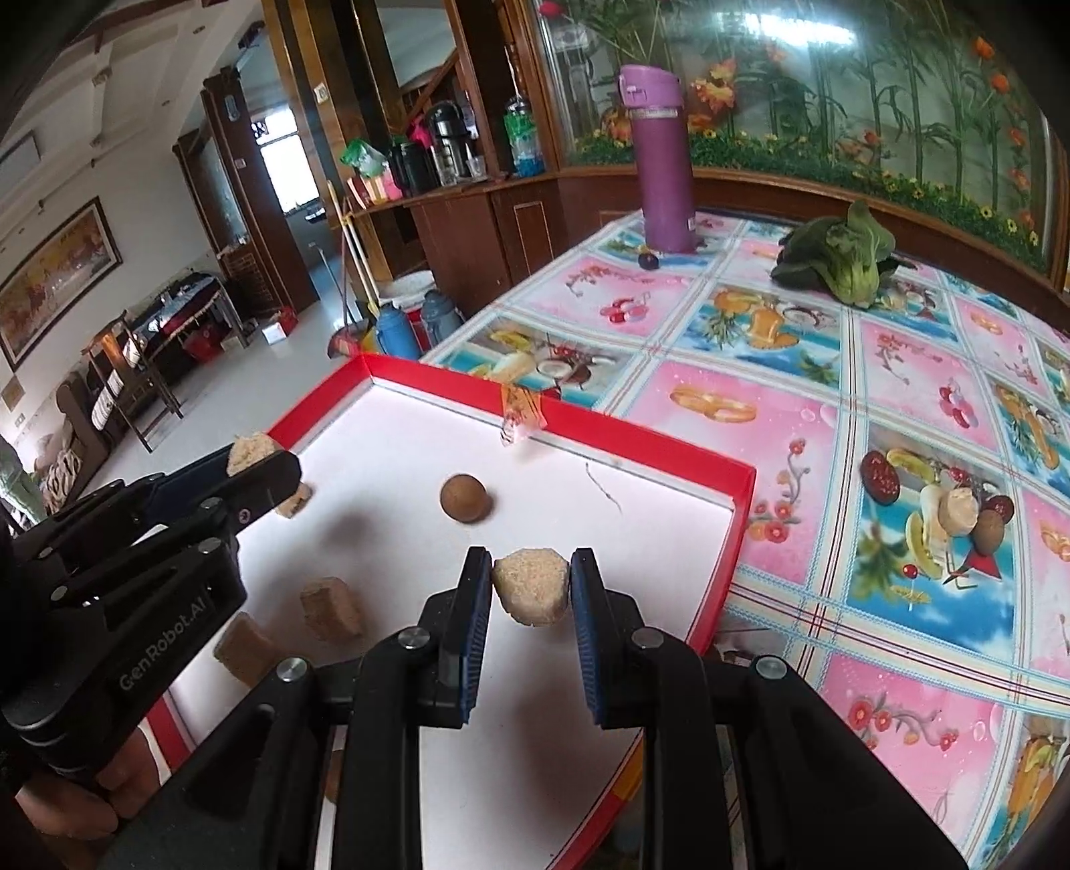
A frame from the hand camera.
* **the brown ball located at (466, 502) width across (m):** 0.023
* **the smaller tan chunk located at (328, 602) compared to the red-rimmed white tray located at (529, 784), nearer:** red-rimmed white tray
